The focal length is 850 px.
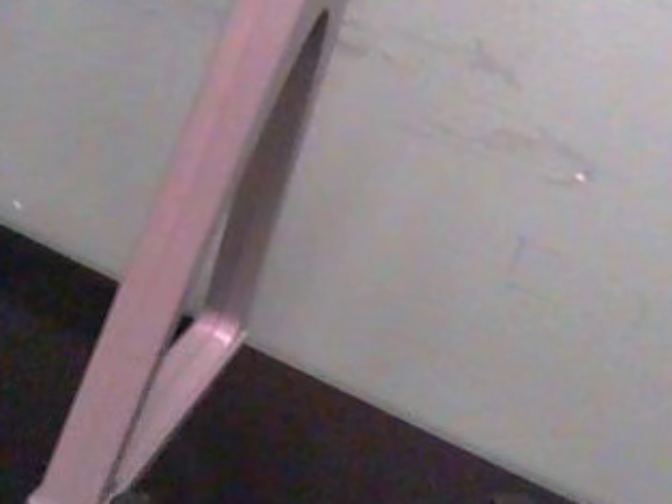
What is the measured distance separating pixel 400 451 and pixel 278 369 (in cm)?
7.5

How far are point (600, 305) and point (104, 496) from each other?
24.5 centimetres

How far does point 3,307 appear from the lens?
398 mm

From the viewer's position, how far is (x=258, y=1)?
0.845 feet

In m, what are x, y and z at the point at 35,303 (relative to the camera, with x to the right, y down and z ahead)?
(-0.149, 0.026, 0.410)

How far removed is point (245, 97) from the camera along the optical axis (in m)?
0.26

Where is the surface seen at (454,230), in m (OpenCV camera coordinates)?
(0.056, -0.010, 0.413)

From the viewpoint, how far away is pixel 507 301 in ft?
1.38

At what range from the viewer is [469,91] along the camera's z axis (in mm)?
390

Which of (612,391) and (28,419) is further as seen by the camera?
(612,391)

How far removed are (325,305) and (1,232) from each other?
0.18 m

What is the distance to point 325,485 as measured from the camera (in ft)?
1.24

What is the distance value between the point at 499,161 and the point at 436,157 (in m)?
0.03

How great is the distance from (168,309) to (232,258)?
0.399ft

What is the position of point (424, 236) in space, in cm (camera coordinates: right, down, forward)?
(4.2, -0.7, 41.8)

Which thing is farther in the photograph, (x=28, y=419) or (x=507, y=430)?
(x=507, y=430)

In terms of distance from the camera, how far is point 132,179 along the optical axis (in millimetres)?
445

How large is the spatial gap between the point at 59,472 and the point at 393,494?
0.16m

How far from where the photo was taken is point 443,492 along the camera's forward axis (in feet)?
1.33

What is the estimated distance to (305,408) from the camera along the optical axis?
16.61 inches
